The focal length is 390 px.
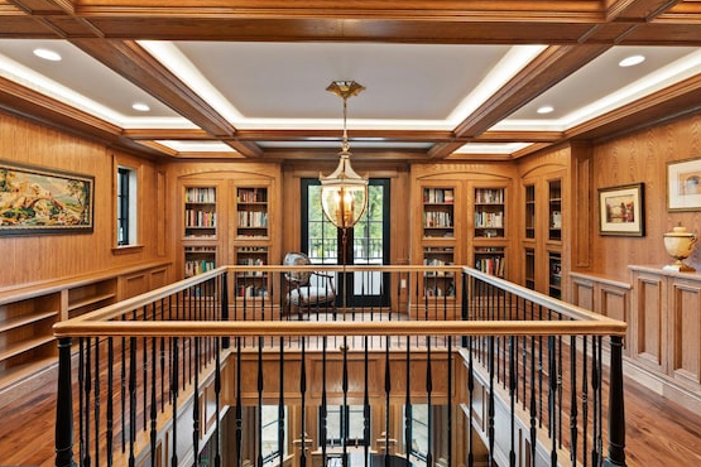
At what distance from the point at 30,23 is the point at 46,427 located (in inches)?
111

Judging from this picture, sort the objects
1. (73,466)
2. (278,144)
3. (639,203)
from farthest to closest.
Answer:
(278,144) > (639,203) > (73,466)

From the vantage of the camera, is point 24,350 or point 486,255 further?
point 486,255

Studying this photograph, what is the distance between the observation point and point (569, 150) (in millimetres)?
4974

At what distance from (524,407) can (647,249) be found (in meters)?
2.38

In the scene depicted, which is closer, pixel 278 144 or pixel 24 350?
pixel 24 350

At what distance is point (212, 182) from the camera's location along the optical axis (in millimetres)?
6251

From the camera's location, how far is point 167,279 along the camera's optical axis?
20.4 feet

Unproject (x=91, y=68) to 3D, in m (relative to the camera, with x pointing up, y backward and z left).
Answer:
(1.33, -3.16, 2.08)

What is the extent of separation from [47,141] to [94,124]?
1.60ft

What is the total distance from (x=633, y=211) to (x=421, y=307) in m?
3.11

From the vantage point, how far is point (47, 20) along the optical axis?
2112mm

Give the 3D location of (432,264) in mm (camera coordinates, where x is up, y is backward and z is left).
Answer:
(-502, -6439, -1343)

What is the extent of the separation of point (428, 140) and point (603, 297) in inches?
106

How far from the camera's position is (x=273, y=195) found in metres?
6.19

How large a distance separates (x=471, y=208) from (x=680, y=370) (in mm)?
3397

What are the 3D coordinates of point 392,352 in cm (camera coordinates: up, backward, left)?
(-135, -449, -47)

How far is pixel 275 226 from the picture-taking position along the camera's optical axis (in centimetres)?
617

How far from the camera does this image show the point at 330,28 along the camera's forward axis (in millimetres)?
2196

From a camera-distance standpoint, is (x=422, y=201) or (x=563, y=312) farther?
(x=422, y=201)

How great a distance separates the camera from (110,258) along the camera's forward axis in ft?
17.1

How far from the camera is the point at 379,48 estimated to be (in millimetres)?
2757

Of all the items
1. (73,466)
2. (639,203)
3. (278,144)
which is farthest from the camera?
(278,144)
